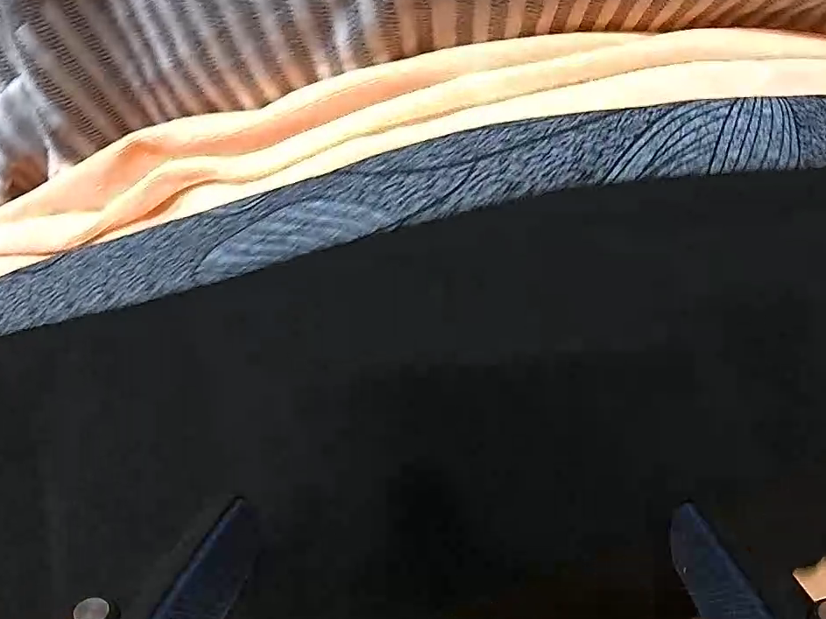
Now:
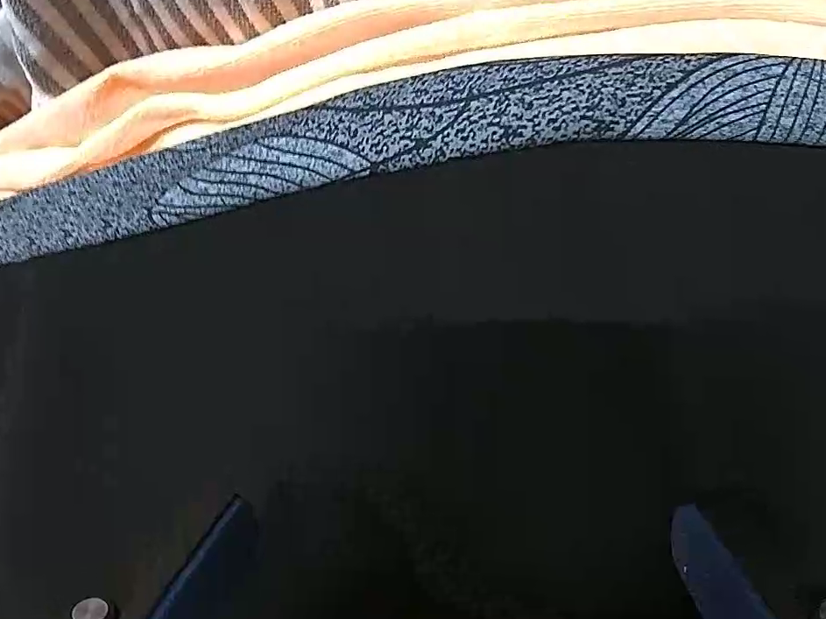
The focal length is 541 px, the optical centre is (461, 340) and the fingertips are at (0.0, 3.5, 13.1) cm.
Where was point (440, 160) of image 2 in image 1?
[456, 213]
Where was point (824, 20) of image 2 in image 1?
[763, 54]
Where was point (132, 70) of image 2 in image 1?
[152, 137]
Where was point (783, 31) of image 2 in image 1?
[729, 70]
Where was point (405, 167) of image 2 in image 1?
[428, 220]
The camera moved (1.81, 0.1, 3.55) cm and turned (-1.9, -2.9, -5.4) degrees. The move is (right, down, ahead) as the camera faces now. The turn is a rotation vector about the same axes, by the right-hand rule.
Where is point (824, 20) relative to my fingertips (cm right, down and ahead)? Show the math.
Match in image 1: (763, 54)
Lens distortion: too large to triangulate
Depth by eye ≈ 15.0 cm
Right of the camera ≈ 14.4 cm
Down from the camera ≈ -12.7 cm
From the fingertips = (right, down, depth) - fingertips = (14.4, -12.7, 15.0) - (0.0, 3.5, 13.1) = (14.4, -16.2, 1.9) cm
Between the fingers? no
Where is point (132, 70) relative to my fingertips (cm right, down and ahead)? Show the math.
Match in image 1: (152, 137)
Lens distortion: too large to triangulate
Depth by eye ≈ 18.7 cm
Right of the camera ≈ -14.7 cm
Down from the camera ≈ -12.1 cm
From the fingertips = (right, down, depth) - fingertips = (-14.7, -12.1, 18.7) - (0.0, 3.5, 13.1) = (-14.7, -15.6, 5.6) cm
Between the fingers? no
